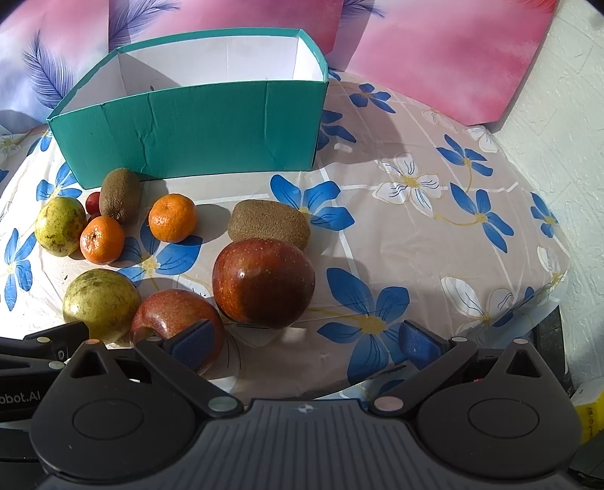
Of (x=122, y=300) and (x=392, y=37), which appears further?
(x=392, y=37)

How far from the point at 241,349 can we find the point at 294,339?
0.134ft

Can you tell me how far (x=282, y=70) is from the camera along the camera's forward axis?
0.35 m

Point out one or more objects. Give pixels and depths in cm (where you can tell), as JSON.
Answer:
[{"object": "big apple", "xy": [263, 282], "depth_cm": 16.3}, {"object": "open teal box", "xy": [196, 128], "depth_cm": 21.9}, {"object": "white wall", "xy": [559, 124]}, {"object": "smaller apple", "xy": [172, 313], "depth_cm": 15.4}]

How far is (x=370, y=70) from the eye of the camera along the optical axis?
443 millimetres

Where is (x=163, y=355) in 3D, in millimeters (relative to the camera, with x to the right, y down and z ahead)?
(-43, 31, 74)

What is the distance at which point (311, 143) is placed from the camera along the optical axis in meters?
0.26

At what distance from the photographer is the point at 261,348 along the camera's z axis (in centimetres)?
20.3

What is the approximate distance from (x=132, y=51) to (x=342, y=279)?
432 millimetres

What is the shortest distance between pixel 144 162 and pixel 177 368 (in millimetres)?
249

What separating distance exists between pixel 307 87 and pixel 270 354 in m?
0.22

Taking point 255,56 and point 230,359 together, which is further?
point 255,56

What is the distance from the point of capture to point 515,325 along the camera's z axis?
11.46 inches

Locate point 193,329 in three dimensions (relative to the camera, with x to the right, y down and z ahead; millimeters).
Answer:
(-47, 31, 109)

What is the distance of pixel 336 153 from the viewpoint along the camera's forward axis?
0.32m

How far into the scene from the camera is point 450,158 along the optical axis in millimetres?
362

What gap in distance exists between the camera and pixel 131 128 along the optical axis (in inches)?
7.96

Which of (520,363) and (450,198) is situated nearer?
(520,363)
